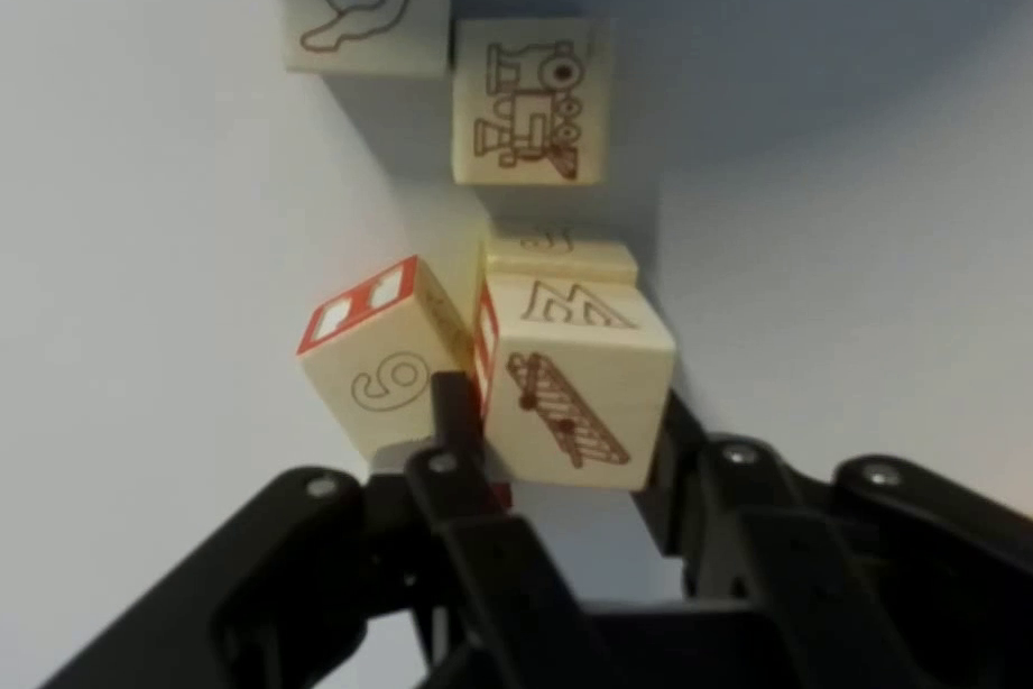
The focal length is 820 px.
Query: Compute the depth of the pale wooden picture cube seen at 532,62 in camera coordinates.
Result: 5.9in.
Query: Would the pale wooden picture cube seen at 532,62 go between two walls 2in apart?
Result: Yes.
